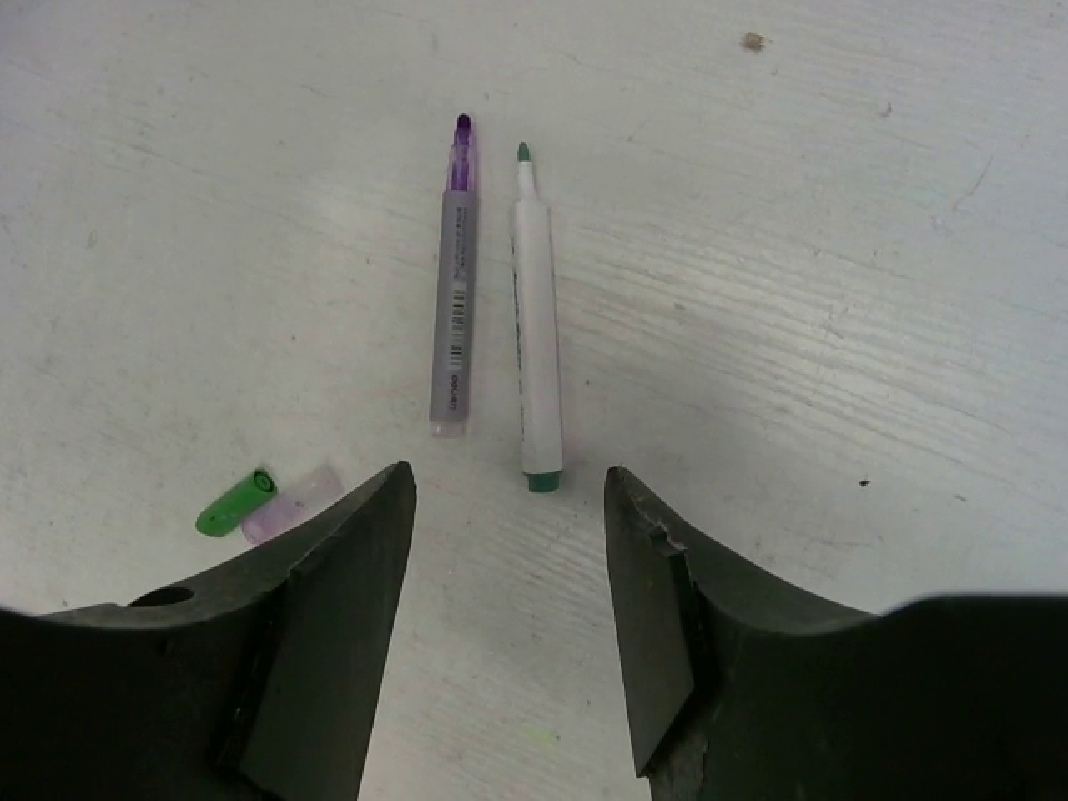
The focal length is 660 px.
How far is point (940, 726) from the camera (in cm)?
3.4
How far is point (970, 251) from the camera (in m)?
0.186
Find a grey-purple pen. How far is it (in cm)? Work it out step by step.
Location: (451, 379)
Endpoints: (447, 436), (467, 115)
Size in pixels = sqrt((467 - 447)**2 + (436 - 115)**2) = 322 px
Physical size ~ 10.7 cm
Depth = focal length * physical size / size in pixels = 660 * 10.7 / 322 = 21.9 cm
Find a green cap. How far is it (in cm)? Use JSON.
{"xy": [539, 483], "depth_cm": 21.3}
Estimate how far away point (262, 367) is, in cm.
24.3
